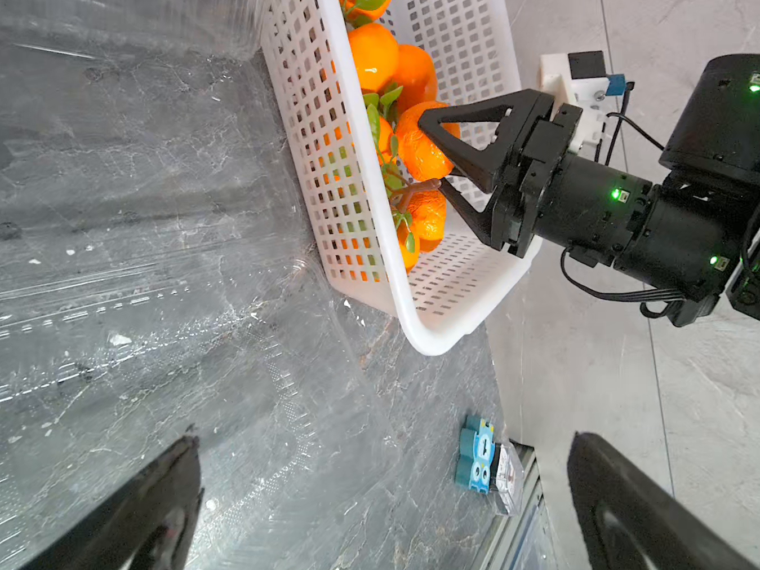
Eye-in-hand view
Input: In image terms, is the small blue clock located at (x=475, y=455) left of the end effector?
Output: no
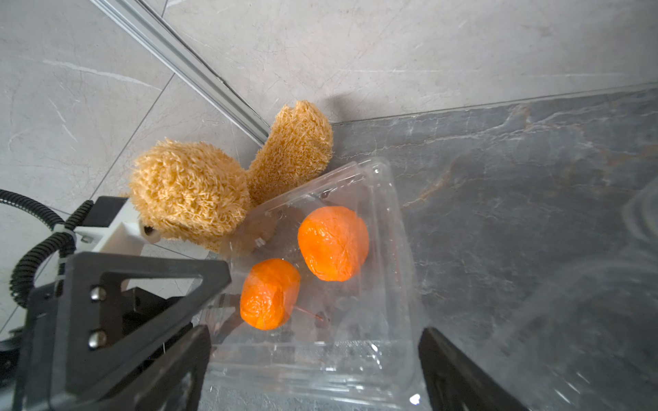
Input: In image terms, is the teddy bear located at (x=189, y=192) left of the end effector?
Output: yes
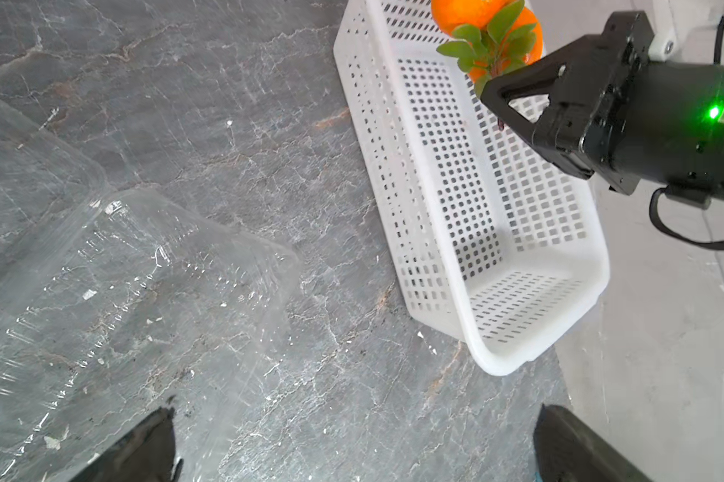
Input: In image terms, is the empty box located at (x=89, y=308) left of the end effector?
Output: yes
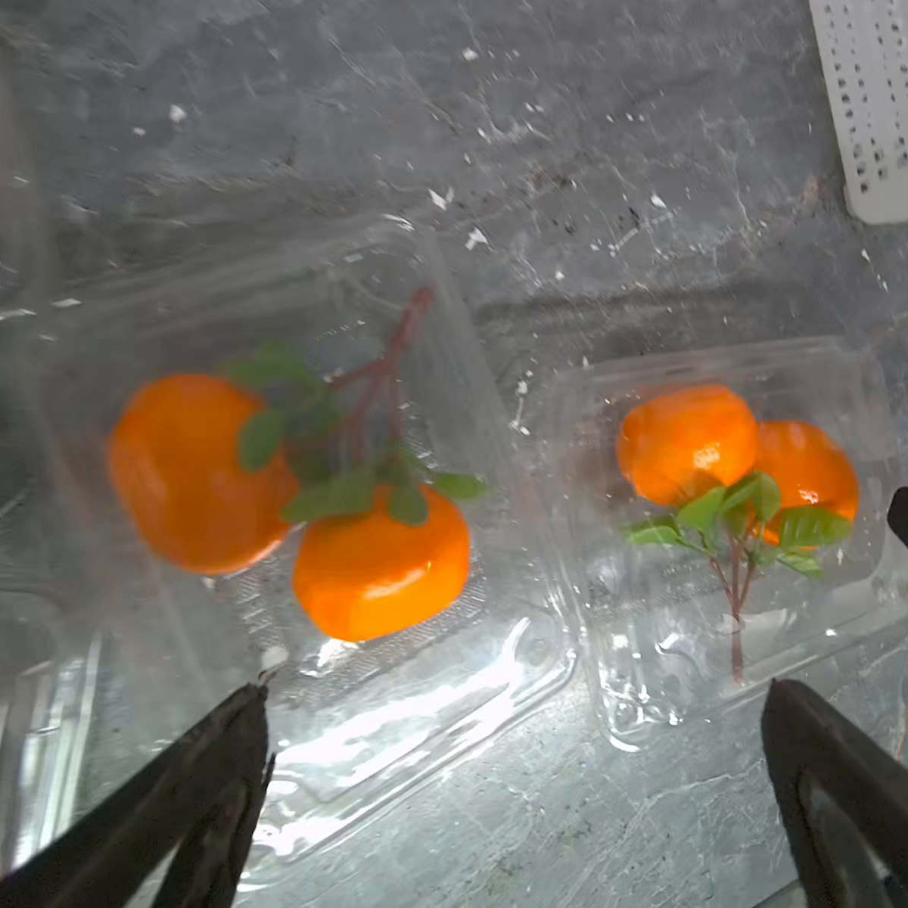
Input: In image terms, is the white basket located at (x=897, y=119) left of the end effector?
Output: no
